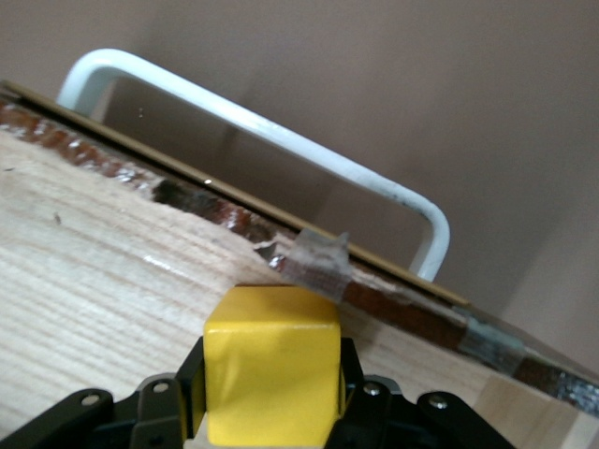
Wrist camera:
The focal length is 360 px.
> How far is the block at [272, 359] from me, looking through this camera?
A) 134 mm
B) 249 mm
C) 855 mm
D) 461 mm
A) 134 mm
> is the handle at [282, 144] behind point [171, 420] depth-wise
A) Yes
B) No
A) Yes
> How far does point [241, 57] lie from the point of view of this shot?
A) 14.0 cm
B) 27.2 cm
B) 27.2 cm
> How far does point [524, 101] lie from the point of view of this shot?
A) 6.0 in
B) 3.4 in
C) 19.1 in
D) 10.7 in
D) 10.7 in
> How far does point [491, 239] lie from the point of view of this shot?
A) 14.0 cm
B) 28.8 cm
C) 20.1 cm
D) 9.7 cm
B) 28.8 cm
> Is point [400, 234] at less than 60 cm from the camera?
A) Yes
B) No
A) Yes
